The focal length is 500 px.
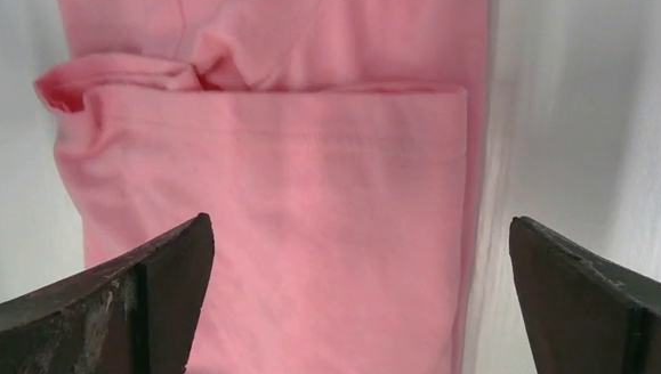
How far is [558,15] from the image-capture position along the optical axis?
0.528 ft

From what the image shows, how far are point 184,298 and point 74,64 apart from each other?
0.605 feet

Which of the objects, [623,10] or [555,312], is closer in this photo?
[555,312]

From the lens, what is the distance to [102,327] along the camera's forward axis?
0.301ft

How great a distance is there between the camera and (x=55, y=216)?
0.33 m

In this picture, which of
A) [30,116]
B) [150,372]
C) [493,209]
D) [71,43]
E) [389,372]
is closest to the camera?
[150,372]

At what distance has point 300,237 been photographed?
232mm

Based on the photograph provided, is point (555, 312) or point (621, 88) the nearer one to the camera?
point (555, 312)

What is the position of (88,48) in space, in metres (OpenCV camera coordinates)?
(-0.133, -0.077, 0.279)

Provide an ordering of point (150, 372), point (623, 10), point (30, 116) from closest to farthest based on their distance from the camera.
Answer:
point (150, 372)
point (623, 10)
point (30, 116)

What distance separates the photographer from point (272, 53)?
0.707 feet

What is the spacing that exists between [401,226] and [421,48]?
0.07 meters

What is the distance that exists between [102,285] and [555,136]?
0.487ft

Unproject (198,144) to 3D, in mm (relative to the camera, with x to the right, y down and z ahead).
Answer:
(-63, -21, 245)

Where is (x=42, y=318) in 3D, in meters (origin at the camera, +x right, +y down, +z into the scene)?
(-0.043, 0.020, 0.080)

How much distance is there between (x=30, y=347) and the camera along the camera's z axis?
7.3cm

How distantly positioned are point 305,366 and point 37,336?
0.617 ft

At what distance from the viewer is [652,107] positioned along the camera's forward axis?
0.15 m

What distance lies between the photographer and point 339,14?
20.1 cm

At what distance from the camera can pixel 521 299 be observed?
0.14 metres

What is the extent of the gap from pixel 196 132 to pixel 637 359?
208 mm

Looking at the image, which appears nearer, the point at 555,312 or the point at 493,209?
the point at 555,312

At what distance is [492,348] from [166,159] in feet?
0.59
